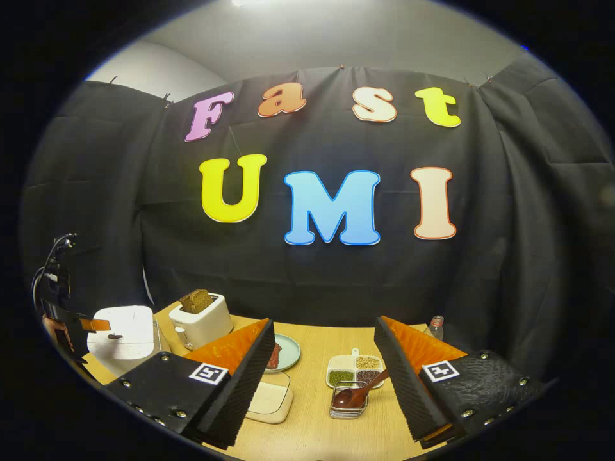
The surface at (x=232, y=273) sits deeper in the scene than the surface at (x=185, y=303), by 28 centimeters.
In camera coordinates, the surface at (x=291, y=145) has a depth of 75 centimeters.
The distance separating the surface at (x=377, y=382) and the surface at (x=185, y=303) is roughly 56 centimeters.
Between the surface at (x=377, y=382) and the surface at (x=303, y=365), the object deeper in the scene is the surface at (x=303, y=365).
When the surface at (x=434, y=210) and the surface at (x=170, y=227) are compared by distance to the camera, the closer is the surface at (x=434, y=210).
